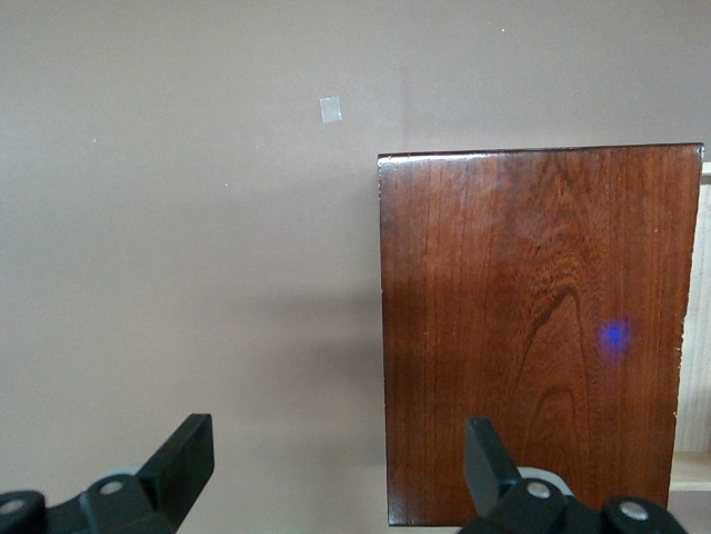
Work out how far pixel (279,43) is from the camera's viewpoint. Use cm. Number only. 53
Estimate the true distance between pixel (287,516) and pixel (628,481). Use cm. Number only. 48
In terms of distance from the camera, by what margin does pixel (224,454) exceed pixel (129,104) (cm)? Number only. 8
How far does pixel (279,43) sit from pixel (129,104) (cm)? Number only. 21
